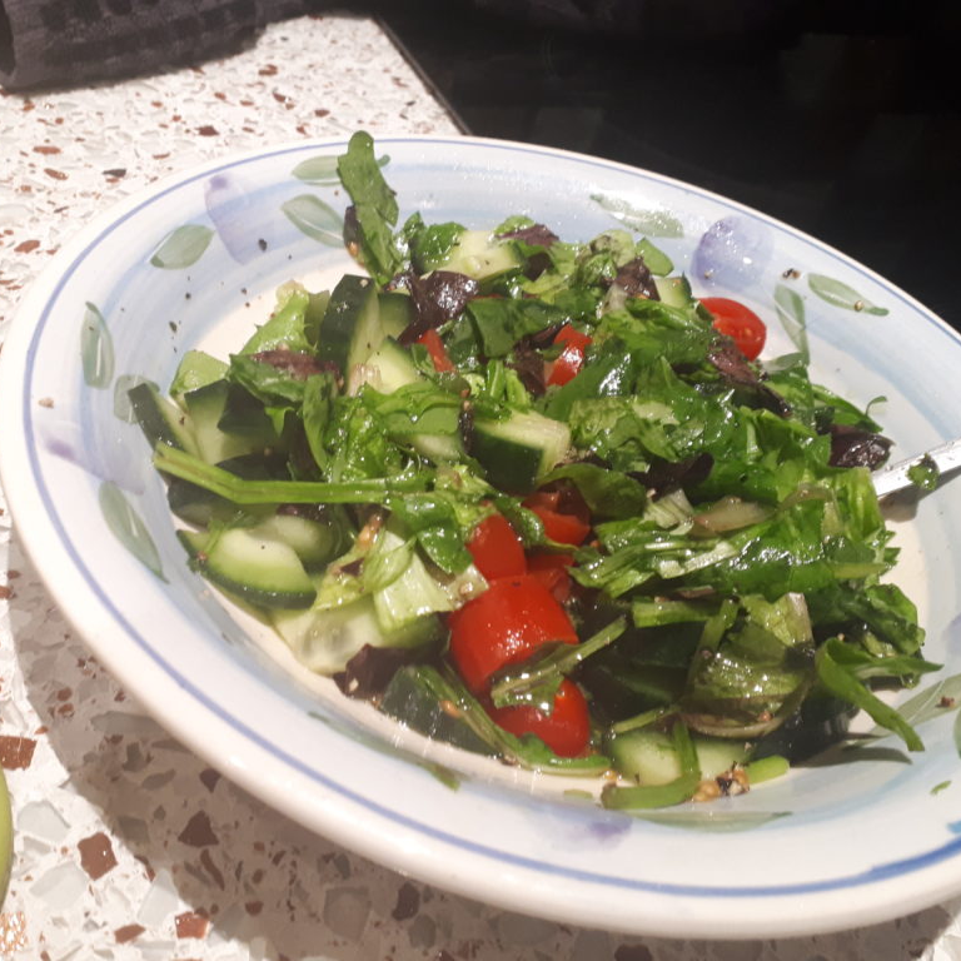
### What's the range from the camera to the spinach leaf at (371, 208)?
30.7 cm.

